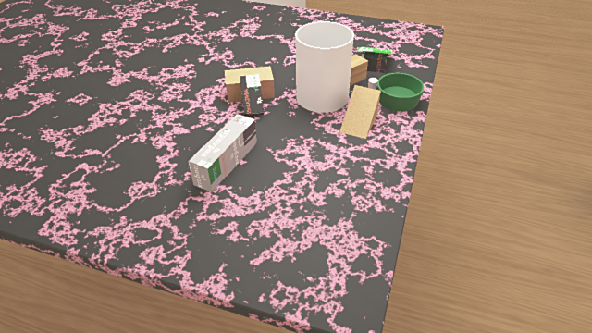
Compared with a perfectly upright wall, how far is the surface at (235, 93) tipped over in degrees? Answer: 0
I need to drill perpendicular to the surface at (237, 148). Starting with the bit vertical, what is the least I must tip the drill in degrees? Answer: 90
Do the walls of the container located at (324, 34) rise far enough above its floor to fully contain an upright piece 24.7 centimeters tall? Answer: No
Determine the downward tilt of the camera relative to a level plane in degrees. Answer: 43
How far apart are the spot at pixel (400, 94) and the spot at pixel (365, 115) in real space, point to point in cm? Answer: 13.9
